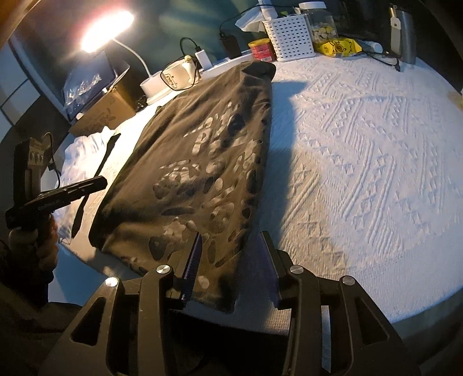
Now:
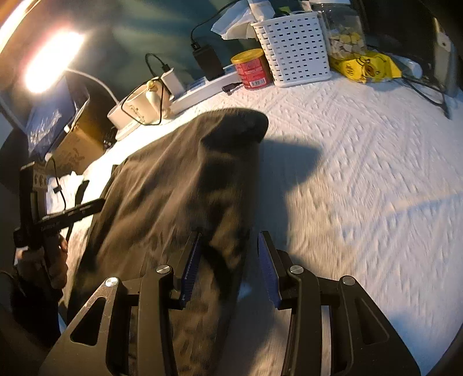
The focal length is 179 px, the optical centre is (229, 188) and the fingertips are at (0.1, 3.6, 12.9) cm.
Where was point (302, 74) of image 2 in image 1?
[295, 53]
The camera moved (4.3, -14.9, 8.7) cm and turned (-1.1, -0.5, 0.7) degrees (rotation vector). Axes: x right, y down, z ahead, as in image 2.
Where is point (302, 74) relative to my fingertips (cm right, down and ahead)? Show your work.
Match in image 1: (295, 53)
Lens distortion: too large to triangulate
Depth ≈ 21.4 cm
Right of the camera ≈ 11.0 cm
Down from the camera ≈ -17.1 cm
Offset = (right, down, depth) - fingertips = (11.0, -17.1, 21.4) - (0.1, 3.6, 12.9) = (10.9, -20.7, 8.5) cm
Is that point where the fingertips would close? no
